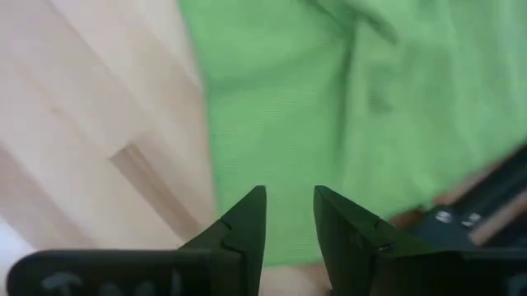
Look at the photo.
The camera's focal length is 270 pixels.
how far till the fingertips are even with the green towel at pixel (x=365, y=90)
4.9 inches
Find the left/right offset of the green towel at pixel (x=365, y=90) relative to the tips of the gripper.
right: 2.7 inches
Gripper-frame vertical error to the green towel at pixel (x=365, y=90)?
up: 1.0 inches
